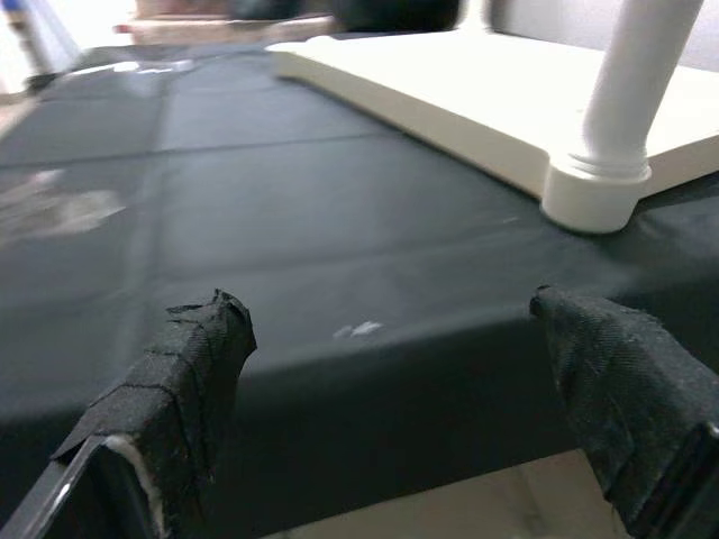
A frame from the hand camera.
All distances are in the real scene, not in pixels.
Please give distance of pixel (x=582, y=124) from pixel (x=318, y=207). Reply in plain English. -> That's roughly 15.8 cm.
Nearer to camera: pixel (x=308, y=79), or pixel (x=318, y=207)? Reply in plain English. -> Pixel (x=318, y=207) is closest.
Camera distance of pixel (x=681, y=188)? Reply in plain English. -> I'd say 30.9 cm.
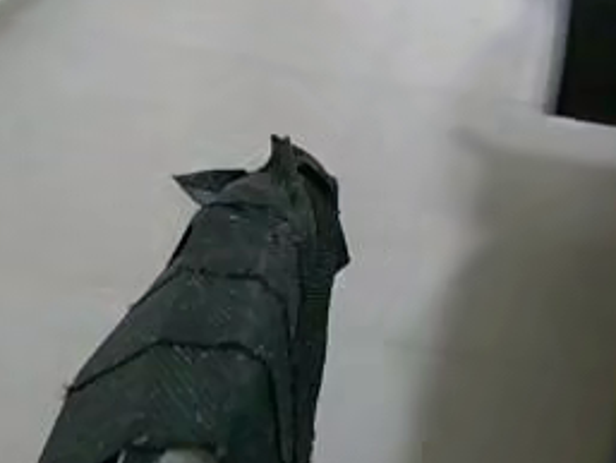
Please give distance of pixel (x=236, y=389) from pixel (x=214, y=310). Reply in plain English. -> That's roughly 0.8 cm.
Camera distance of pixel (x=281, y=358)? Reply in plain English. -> I'd say 7.4 cm.
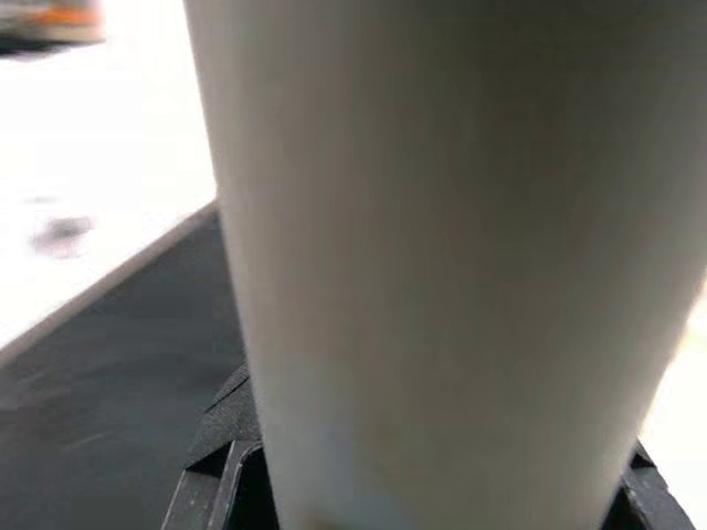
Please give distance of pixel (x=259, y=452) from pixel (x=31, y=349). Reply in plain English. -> That's roughly 35.7 cm.
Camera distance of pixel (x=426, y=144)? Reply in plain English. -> I'd say 4.4 cm.
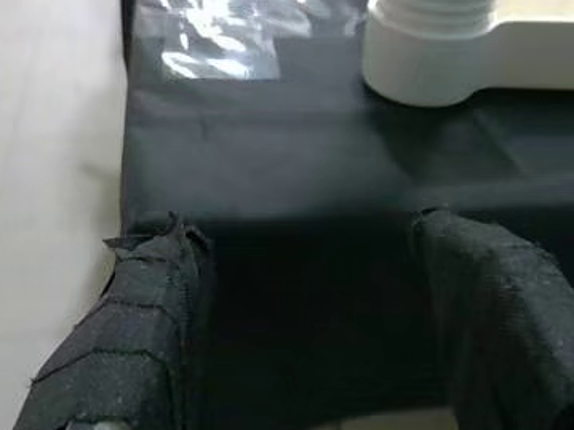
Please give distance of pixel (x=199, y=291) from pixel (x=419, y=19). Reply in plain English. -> That's roughly 18.3 cm.
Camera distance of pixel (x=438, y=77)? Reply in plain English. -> I'd say 25.1 cm.
